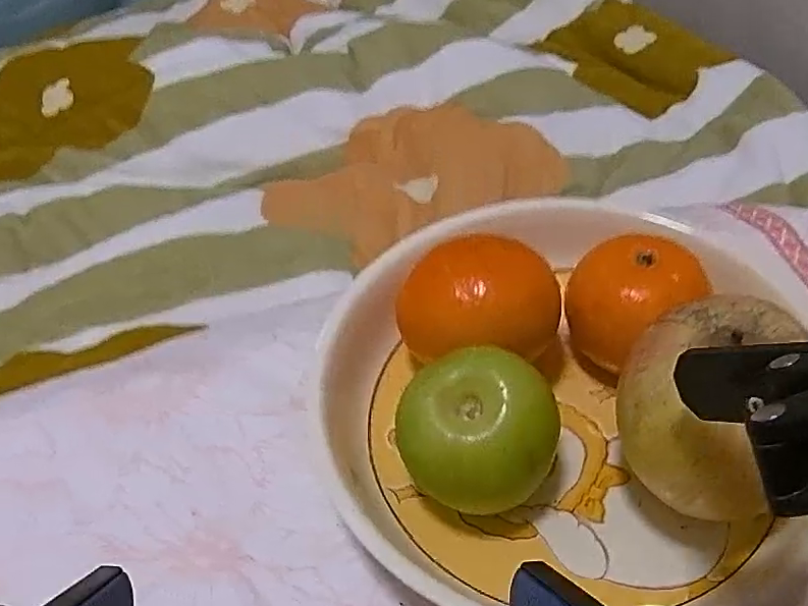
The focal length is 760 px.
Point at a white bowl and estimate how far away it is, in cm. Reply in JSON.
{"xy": [641, 542], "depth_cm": 23.9}
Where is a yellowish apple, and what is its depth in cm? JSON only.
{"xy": [692, 463], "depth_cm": 20.4}
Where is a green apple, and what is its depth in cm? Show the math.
Position in the image: (477, 418)
Edge pixels: (444, 356), (516, 505)
Apparent size = √((516 - 444)² + (505 - 356)²) = 165 px
Real size ≈ 5.2 cm
Depth = focal length × real size / apparent size = 760 × 5.2 / 165 = 24.0 cm
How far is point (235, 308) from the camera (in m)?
0.61
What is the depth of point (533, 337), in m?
0.26
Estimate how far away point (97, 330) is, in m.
0.62
